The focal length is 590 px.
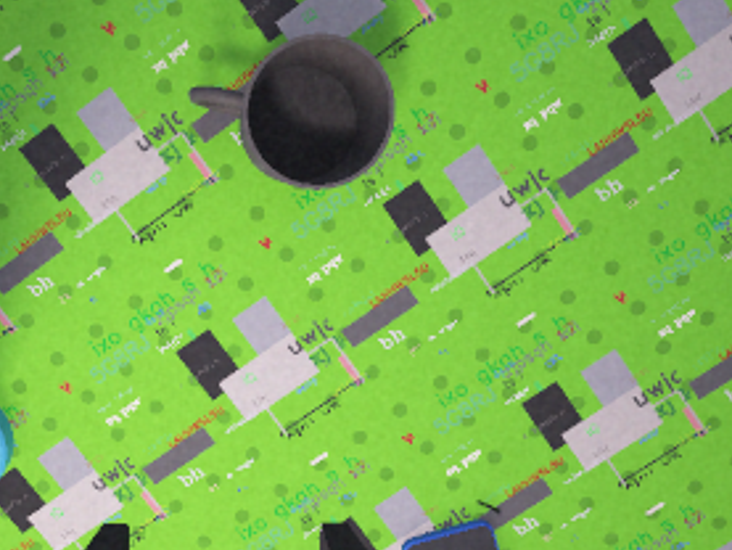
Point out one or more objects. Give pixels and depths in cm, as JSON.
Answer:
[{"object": "mug", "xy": [310, 112], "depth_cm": 44.1}]

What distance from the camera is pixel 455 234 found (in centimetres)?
49.0

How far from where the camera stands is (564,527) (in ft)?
1.840

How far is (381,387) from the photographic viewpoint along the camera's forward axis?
500 millimetres

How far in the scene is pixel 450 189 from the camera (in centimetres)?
48.3
